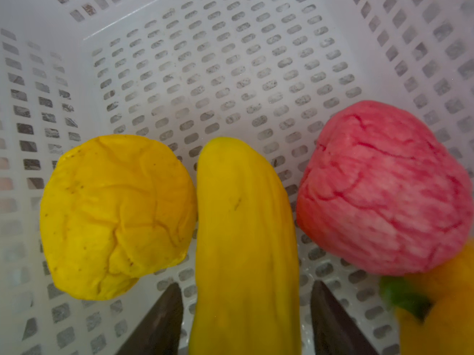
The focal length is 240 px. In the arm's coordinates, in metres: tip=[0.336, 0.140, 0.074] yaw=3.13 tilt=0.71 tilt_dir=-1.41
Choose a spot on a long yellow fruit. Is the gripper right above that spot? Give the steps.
Long yellow fruit: pixel (244, 245)
Spot straight below the gripper: (241, 295)
Offset right in the picture ≈ 0.002 m
Offset up in the picture ≈ 0.018 m
Picture right, in the arm's axes = (cos(yaw), sin(yaw)) = (cos(3.13), sin(3.13)) = (-1.000, 0.012)
Picture up, in the arm's axes = (-sin(yaw), cos(yaw)) = (-0.012, -1.000)
Move = offset right × picture right + offset up × picture up = 0.002 × (-1.000, 0.012) + 0.018 × (-0.012, -1.000) = (-0.002, -0.018) m
Goal = tip + move = (0.336, 0.140) + (-0.002, -0.018) = (0.334, 0.122) m
Distance to move = √((-0.002)² + (-0.018)²) = 0.018 m
Lined up (within 0.02 m)? 0.018 < 0.02, so yes
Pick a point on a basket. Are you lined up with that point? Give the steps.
Basket: pixel (234, 40)
Spot straight below the gripper: (241, 295)
Offset right in the picture ≈ -0.013 m
Offset up in the picture ≈ 0.147 m
Picture right, in the arm's axes = (cos(yaw), sin(yaw)) = (cos(3.13), sin(3.13)) = (-1.000, 0.012)
Picture up, in the arm's axes = (-sin(yaw), cos(yaw)) = (-0.012, -1.000)
Move = offset right × picture right + offset up × picture up = -0.013 × (-1.000, 0.012) + 0.147 × (-0.012, -1.000) = (0.011, -0.147) m
Goal = tip + move = (0.336, 0.140) + (0.011, -0.147) = (0.347, -0.007) m
Distance to move = √(0.011² + (-0.147)²) = 0.147 m
Lined up (within 0.02 m)? 0.147 ≥ 0.02, so no
